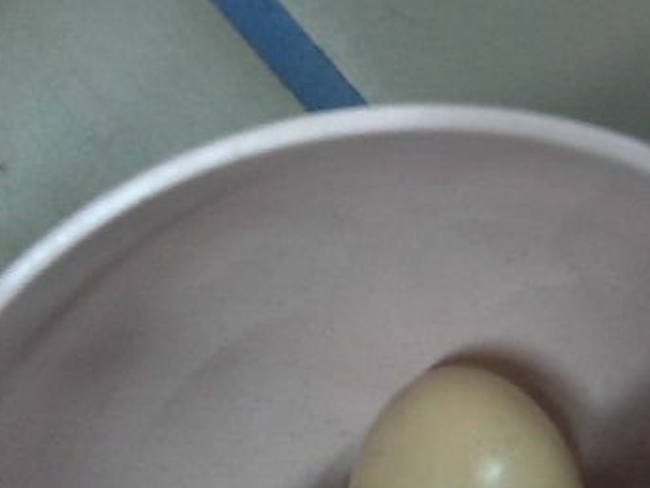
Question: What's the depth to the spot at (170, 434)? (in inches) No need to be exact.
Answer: Roughly 7 in from the viewpoint.

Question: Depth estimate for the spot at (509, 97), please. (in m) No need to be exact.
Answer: Depth: 0.17 m.

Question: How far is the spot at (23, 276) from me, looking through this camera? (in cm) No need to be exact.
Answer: About 11 cm from the camera.

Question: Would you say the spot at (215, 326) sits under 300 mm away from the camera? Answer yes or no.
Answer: Yes.

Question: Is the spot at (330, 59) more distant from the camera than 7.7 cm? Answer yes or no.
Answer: Yes.

